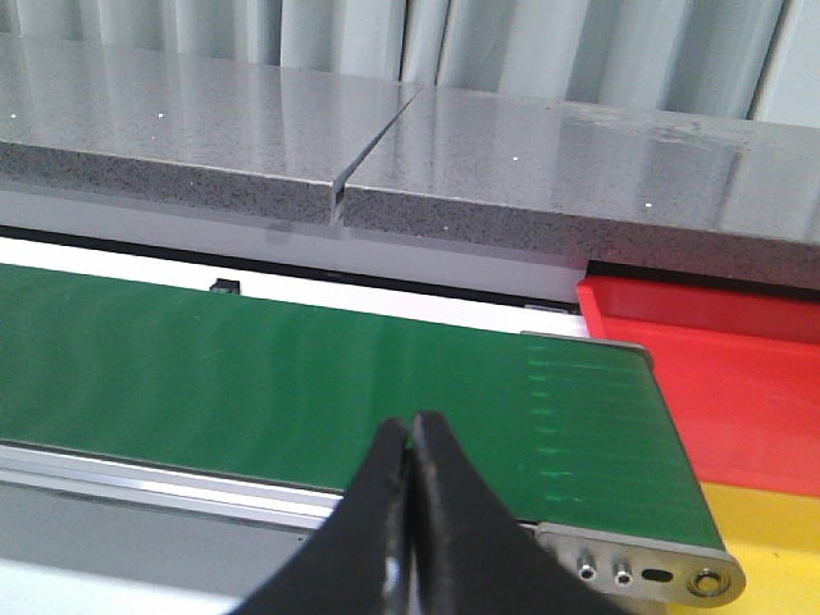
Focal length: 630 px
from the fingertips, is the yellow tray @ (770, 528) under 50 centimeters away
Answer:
yes
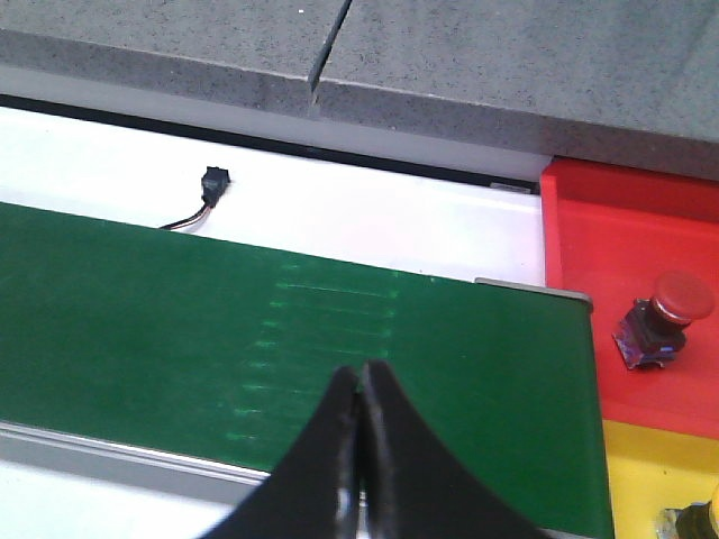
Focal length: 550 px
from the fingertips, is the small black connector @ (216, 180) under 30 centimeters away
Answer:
no
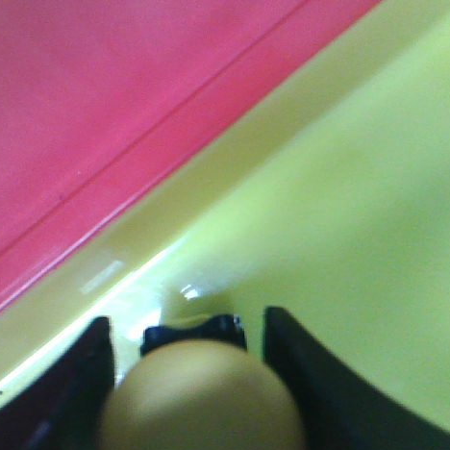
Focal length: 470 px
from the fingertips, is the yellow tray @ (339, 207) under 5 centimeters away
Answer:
no
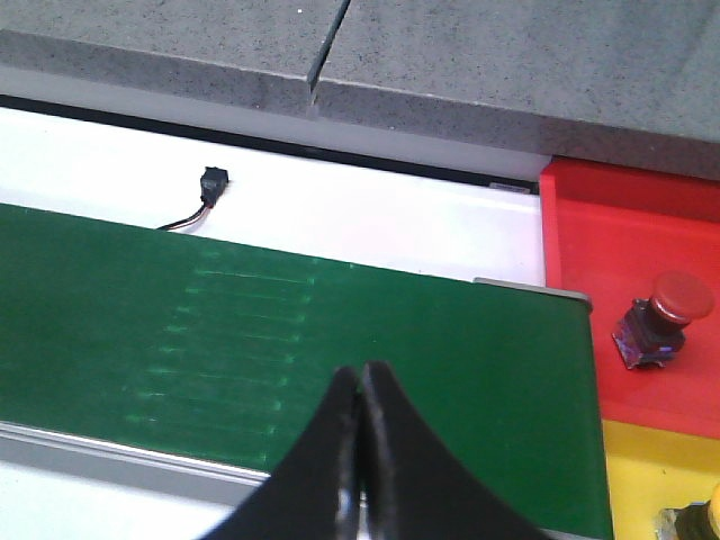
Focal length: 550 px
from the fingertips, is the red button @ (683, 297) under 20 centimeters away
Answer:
no
